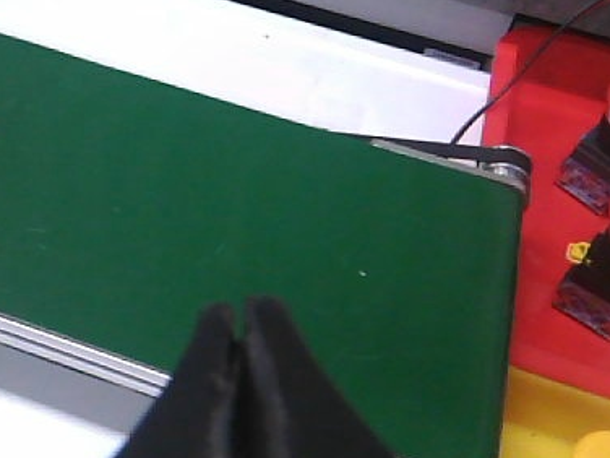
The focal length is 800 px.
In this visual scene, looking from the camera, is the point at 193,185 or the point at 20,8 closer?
the point at 193,185

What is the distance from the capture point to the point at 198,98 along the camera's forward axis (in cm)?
39.7

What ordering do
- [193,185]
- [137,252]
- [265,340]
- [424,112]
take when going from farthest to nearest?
[424,112] → [193,185] → [137,252] → [265,340]

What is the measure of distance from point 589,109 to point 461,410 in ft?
0.95

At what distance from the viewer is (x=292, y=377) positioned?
0.09 m

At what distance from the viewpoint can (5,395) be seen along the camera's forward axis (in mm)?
366

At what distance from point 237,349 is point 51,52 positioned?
0.34 m

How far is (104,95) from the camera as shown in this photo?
0.39m

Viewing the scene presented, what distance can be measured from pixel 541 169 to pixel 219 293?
25.0 centimetres

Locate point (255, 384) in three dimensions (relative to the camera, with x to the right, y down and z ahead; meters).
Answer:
(-0.006, 0.017, 0.091)

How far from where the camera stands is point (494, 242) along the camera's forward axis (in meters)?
0.37

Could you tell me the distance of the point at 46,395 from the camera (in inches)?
14.51

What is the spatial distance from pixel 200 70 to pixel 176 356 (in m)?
0.25

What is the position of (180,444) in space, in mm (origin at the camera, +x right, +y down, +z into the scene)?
(-12, 20, 78)

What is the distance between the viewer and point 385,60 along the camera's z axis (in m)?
0.54

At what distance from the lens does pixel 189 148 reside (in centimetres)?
37.8

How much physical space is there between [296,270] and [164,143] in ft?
0.30

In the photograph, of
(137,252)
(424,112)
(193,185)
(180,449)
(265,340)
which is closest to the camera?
(180,449)

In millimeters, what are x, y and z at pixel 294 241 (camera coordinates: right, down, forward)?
(-5, 5, 356)

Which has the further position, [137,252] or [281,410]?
[137,252]

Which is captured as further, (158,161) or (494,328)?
(158,161)

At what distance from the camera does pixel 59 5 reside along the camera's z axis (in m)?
0.53

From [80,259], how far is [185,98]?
0.351ft
